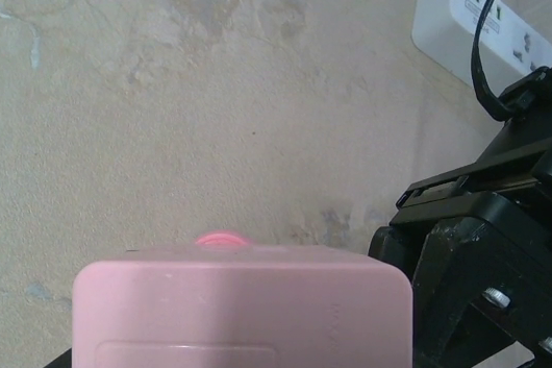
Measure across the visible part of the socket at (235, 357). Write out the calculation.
Physical size ≈ 5.8 cm
Endpoints: (73, 357), (410, 357)
Size in the image = 410 - 73 = 337 px
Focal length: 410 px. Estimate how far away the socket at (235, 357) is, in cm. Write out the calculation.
Depth = focal length * physical size / size in the image = 410 * 5.8 / 337 = 7.1 cm
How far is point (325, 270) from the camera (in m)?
0.07
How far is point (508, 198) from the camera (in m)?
0.12
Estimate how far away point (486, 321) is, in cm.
13.4
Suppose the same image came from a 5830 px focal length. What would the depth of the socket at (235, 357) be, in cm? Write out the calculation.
Depth = focal length * physical size / size in the image = 5830 * 5.8 / 337 = 100.3 cm
